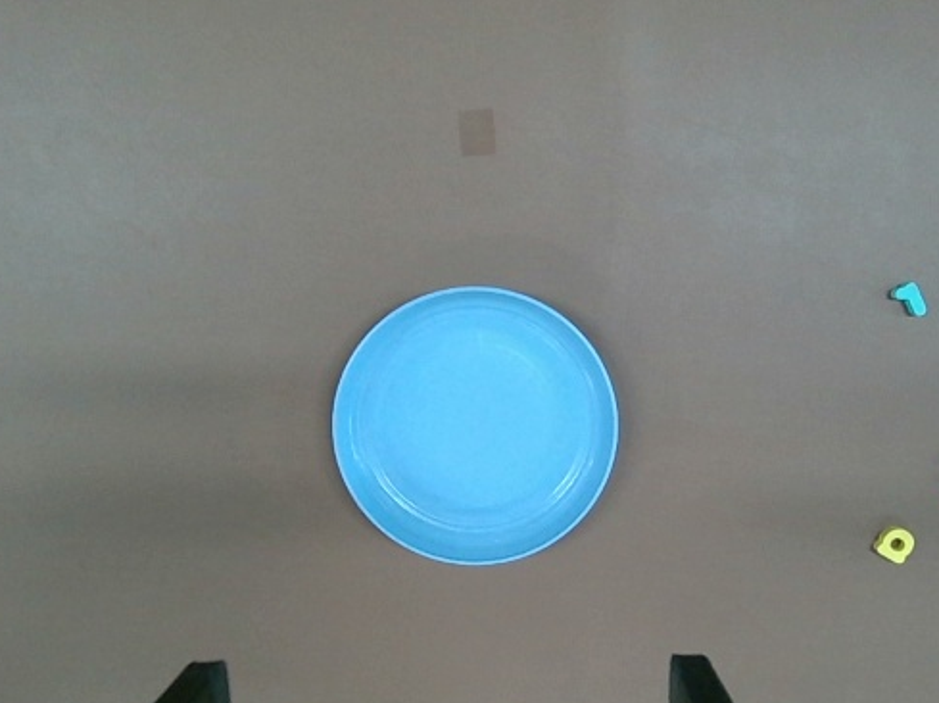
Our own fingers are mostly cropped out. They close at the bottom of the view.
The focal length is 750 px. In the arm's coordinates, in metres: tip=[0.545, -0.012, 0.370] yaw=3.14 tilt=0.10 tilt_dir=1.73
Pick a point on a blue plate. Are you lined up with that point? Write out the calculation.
Blue plate: pixel (477, 415)
Where the gripper would land: (478, 383)
Gap right in the picture ≈ -0.002 m
Gap up in the picture ≈ -0.023 m
Picture right, in the arm's axes = (cos(yaw), sin(yaw)) = (cos(3.14), sin(3.14)) = (-1.000, 0.002)
Picture up, in the arm's axes = (-sin(yaw), cos(yaw)) = (-0.002, -1.000)
Move = gap right · picture right + gap up · picture up = -0.002 · (-1.000, 0.002) + (-0.023) · (-0.002, -1.000) = (0.002, 0.023) m
New position = tip + move = (0.545, -0.012) + (0.002, 0.023) = (0.547, 0.011) m
Distance to move = √(0.002² + 0.023²) = 0.023 m
Lined up (within 0.02 m)? 0.023 ≥ 0.02, so no
